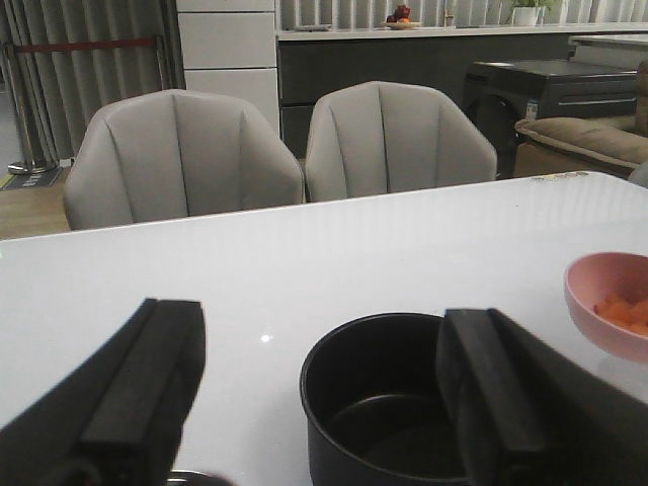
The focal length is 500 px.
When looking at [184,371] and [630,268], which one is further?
[630,268]

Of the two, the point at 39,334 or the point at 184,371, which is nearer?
the point at 184,371

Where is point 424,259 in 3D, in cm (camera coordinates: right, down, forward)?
(14.6, 5.7, 72.7)

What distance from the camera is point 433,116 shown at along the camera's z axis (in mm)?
1240

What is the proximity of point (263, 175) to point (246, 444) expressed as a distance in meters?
0.73

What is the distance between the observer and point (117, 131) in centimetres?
102.2

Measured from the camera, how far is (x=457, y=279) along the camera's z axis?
2.206 feet

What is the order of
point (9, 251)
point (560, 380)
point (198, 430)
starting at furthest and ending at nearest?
point (9, 251) > point (198, 430) > point (560, 380)

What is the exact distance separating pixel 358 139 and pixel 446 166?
0.23m

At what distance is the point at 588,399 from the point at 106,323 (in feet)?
1.97

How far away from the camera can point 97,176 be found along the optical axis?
3.152 feet

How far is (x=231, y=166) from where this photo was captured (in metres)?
1.10

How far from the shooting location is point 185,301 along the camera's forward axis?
0.10 metres

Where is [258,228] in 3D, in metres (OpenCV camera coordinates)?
(-0.113, 0.013, 0.843)

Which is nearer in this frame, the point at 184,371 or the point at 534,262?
the point at 184,371

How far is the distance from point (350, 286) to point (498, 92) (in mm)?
1813

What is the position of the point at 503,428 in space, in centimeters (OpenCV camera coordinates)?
(2.8, 3.2, 7.8)

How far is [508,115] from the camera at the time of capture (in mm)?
2110

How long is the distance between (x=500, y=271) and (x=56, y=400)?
0.68m

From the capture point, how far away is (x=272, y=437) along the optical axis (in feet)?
1.40

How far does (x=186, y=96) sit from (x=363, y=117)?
0.42 metres

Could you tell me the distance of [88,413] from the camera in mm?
73

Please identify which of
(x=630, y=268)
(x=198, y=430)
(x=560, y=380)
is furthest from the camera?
(x=630, y=268)
